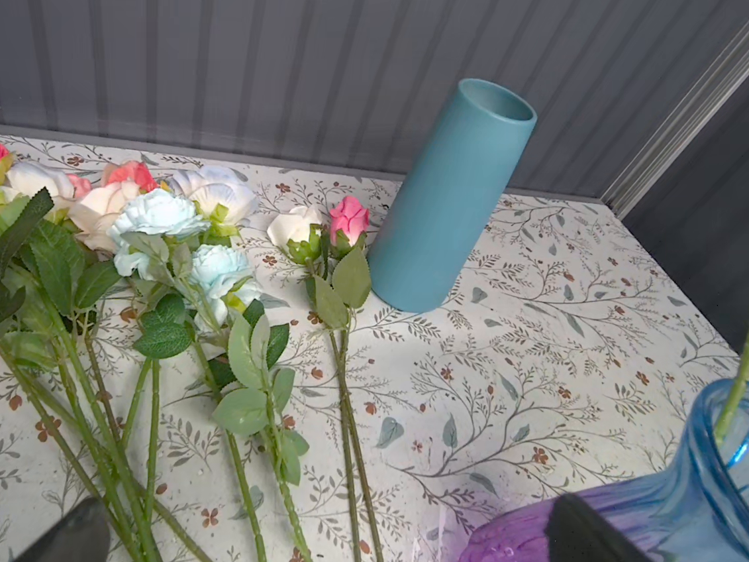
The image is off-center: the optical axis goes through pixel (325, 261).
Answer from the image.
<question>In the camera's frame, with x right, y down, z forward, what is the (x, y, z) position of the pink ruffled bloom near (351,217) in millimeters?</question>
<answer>(26, -50, 491)</answer>
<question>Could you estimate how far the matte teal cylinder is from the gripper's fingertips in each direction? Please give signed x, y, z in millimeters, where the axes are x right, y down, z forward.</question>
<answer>(113, -120, 292)</answer>
